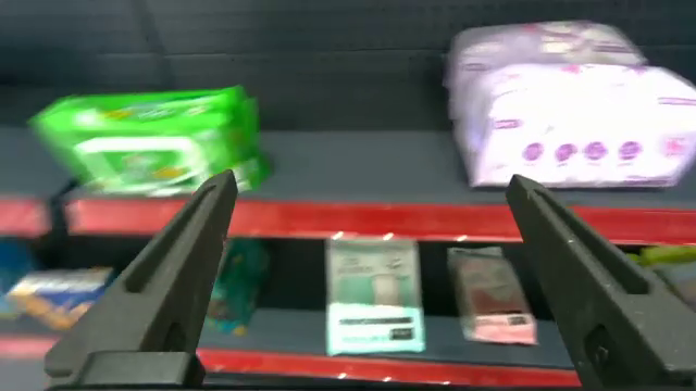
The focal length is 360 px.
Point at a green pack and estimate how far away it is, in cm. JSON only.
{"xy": [152, 137], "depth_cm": 33.5}
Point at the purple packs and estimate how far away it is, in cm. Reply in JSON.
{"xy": [575, 109], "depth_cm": 33.3}
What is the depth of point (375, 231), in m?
0.389
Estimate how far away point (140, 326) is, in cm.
7.2
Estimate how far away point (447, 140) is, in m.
0.458
